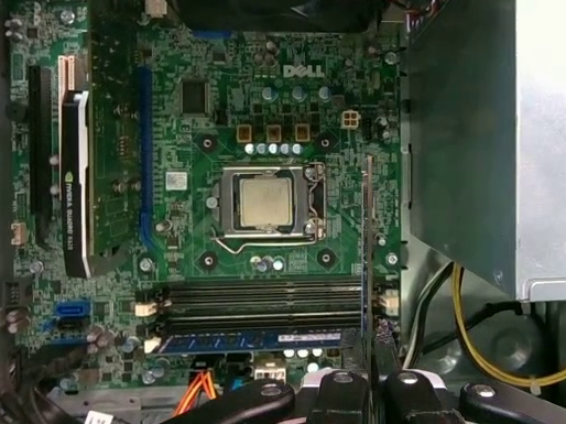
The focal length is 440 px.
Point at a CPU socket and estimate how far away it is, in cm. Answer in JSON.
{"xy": [267, 203], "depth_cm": 27.5}
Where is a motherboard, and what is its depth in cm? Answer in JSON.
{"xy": [207, 176], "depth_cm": 27.8}
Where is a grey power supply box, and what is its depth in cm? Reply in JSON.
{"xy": [551, 72], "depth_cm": 14.9}
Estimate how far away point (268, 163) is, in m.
0.28
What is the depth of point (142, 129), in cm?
26.2
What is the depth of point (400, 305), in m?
0.28
